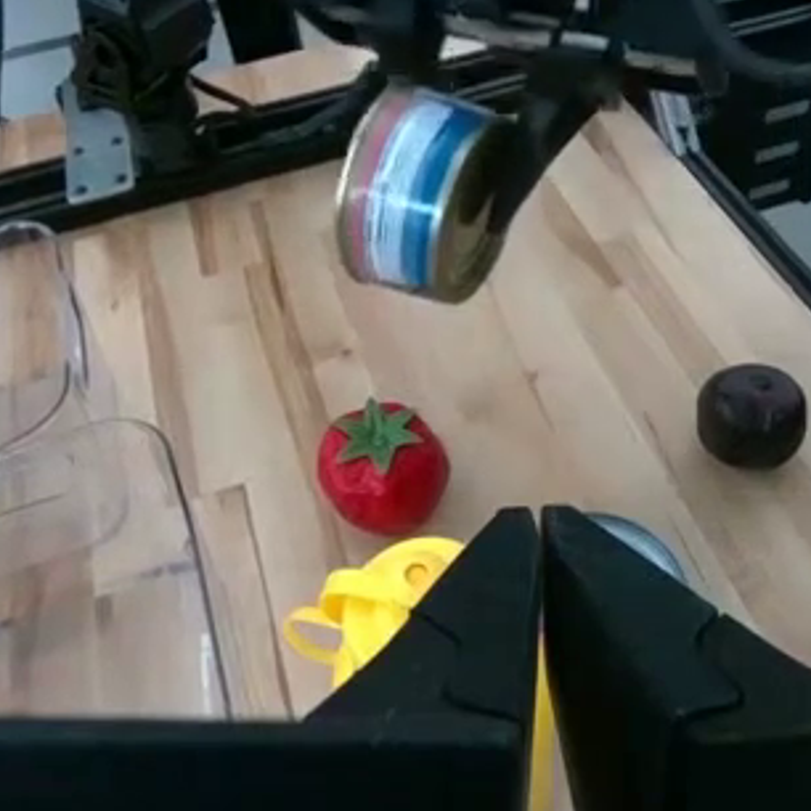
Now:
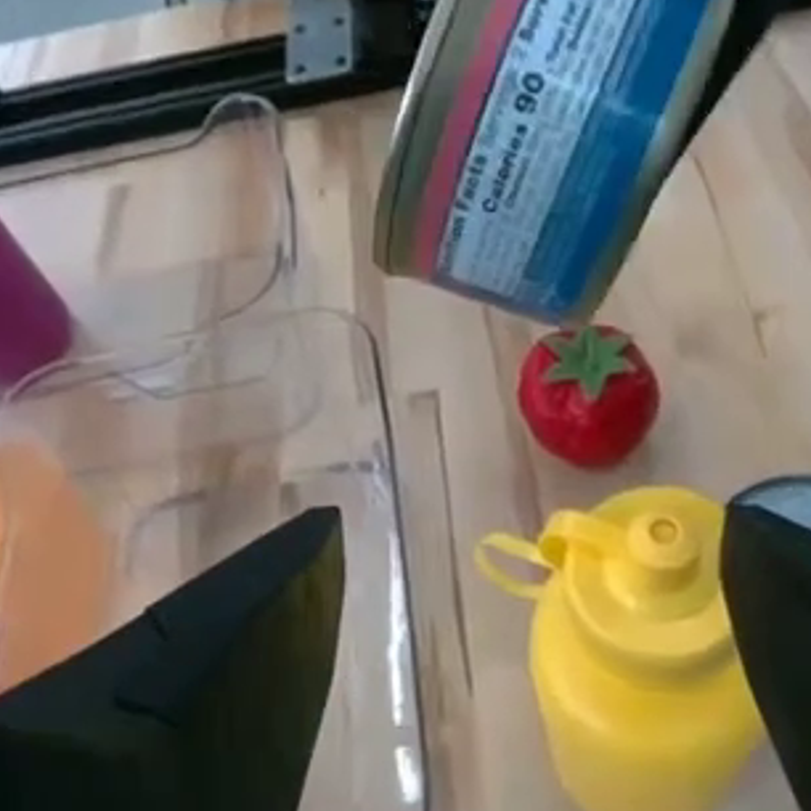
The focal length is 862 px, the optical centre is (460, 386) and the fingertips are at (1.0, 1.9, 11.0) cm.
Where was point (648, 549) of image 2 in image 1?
[404, 592]
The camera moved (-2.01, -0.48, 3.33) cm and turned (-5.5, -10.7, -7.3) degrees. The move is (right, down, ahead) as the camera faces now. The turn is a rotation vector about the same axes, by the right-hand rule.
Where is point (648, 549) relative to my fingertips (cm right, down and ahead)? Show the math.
Match in image 1: (404, 592)
Lens distortion: small
Corrected for the turn = (404, 592) rotated by (5.5, 10.7, 7.3) degrees = (545, 508)
Shift in x = 545 - 648 = -103 px
Pixels from centre = 545 - 460 = 85 px
Depth = (focal length * move right - pixels from centre * move ahead) / shift = (862 * (-2.01) - 85 * 3.33) / (-103) = (-1732.62 - 283.05) / (-103) = -2015.67 / (-103) = 19.6 cm
Right of the camera = (x - centre x) * depth / focal length = (648 - 460) * 19.6 / 862 = 4.3 cm
Down from the camera = (y - centre y) * depth / focal length = (549 - 386) * 19.6 / 862 = 3.7 cm
From the fingertips = (right, down, depth) - fingertips = (4.3, 3.7, 19.6) - (1.0, 1.9, 11.0) = (3.3, 1.8, 8.6) cm
Is that point where the fingertips would close? no
